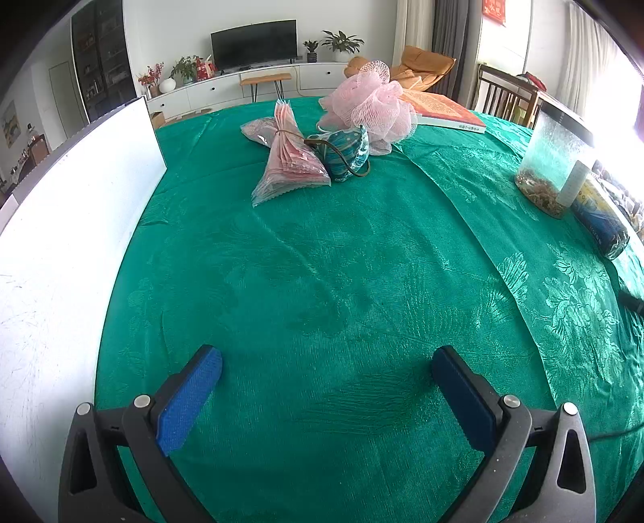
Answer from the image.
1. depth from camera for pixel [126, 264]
14.5 cm
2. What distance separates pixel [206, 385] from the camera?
9.0 cm
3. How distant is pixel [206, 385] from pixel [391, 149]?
26.3 cm
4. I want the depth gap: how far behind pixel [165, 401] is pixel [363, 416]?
3.3 cm
